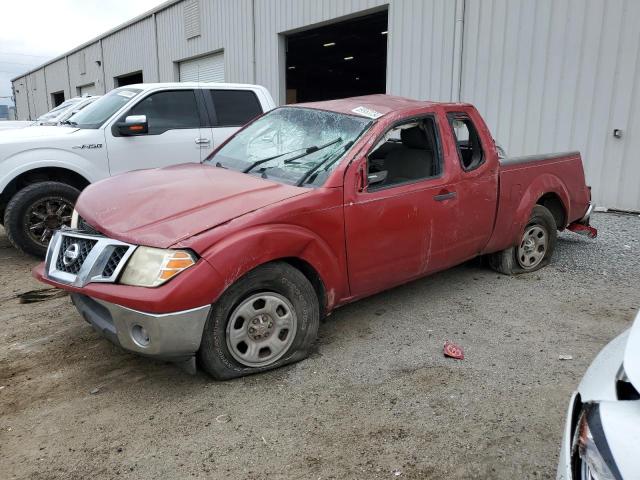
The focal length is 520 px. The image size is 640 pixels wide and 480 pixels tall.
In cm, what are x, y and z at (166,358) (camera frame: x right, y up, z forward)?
(-88, -68, 299)

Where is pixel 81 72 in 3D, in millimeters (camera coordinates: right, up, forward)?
(-13541, 9510, 29453)

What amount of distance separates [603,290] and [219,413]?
3.96 meters

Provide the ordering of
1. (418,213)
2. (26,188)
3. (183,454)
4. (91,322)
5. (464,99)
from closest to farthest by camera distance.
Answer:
(183,454), (91,322), (418,213), (26,188), (464,99)

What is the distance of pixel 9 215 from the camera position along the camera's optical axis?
5.68 m

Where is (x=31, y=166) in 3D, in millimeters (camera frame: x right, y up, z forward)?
(-3243, 826, 5832)

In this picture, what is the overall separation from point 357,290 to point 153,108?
4365 mm

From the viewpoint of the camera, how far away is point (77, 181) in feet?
20.7

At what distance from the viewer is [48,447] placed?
8.90 feet

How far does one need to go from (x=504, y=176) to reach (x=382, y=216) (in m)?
1.69

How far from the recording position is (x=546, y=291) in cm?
500

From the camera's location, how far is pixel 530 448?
268 centimetres

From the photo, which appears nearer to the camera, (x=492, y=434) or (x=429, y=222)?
(x=492, y=434)

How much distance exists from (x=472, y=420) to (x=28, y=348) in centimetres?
318

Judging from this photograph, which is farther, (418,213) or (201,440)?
(418,213)

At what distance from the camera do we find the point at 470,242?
4605mm

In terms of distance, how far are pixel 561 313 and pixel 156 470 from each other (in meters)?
3.52

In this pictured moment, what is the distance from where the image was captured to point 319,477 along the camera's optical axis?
97.5 inches

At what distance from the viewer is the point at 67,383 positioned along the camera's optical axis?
10.9 feet

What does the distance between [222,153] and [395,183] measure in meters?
1.58

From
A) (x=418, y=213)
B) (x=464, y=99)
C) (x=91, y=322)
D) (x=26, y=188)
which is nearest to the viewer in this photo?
(x=91, y=322)

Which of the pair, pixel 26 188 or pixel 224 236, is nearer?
pixel 224 236

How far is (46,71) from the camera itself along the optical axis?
123ft
